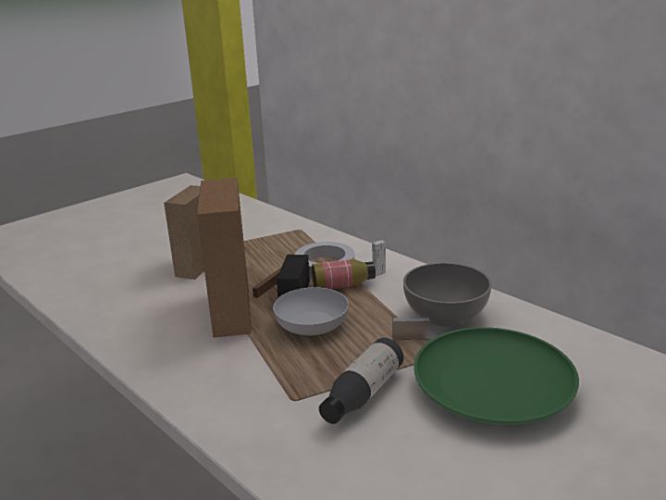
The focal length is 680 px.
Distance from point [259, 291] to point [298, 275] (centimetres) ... 8.7
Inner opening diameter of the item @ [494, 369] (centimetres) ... 20.0
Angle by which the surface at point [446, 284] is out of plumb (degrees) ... 31
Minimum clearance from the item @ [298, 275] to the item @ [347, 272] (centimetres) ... 0.6
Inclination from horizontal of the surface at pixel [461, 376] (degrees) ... 0
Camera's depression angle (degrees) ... 25
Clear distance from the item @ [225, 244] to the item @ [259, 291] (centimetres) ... 0.7
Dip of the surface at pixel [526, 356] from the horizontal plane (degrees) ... 20
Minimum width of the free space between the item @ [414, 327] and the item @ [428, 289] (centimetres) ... 0.8
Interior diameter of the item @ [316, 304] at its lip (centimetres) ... 11.2
